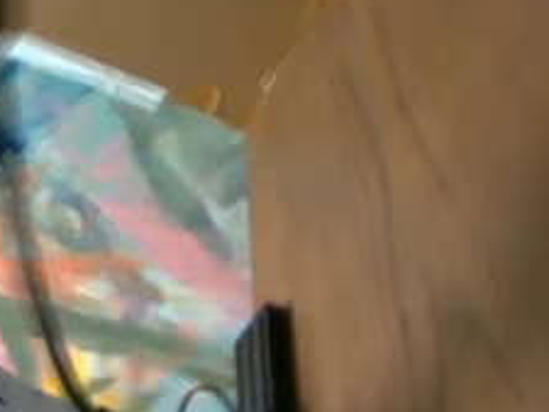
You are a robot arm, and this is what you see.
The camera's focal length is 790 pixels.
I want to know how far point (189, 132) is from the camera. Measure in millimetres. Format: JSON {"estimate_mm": 1011}
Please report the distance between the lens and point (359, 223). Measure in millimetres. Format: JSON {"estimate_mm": 613}
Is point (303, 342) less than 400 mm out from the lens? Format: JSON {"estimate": false}
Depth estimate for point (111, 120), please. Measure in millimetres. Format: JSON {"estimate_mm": 993}
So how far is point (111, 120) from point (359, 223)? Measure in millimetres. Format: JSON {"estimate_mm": 482}
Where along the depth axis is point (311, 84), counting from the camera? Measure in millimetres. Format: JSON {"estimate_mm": 807}
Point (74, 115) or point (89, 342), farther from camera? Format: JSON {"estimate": "point (89, 342)"}
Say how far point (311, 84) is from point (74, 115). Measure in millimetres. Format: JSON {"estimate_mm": 341}
